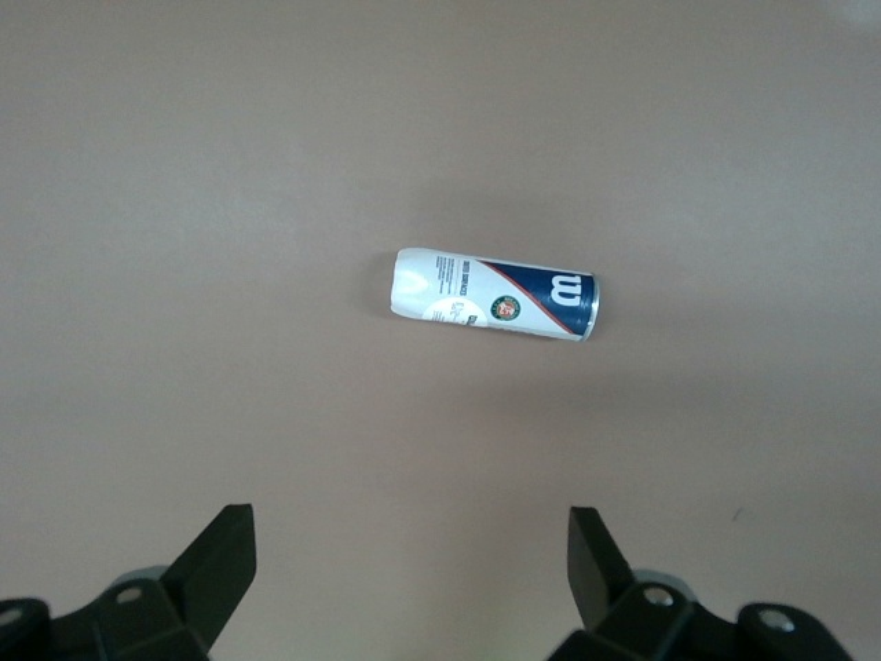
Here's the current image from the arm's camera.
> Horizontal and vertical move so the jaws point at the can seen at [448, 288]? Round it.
1 cm to the right, 8 cm up
